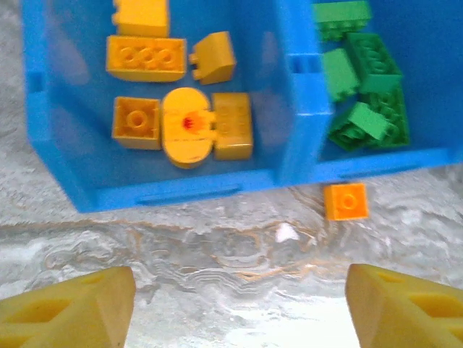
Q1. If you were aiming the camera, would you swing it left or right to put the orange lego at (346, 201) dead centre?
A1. Right

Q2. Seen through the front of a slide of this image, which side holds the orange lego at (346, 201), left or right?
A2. Right

